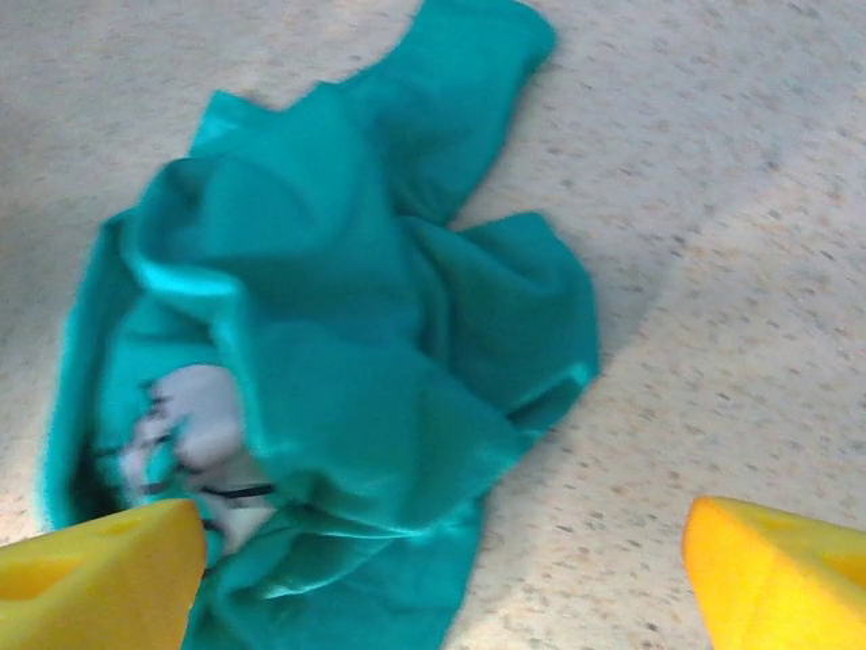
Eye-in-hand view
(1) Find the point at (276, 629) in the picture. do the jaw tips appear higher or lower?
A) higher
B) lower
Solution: A
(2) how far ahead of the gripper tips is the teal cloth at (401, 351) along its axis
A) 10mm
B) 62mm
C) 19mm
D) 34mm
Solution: B
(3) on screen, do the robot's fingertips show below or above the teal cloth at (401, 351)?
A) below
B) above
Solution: A
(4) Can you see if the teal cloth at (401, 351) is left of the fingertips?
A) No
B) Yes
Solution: B
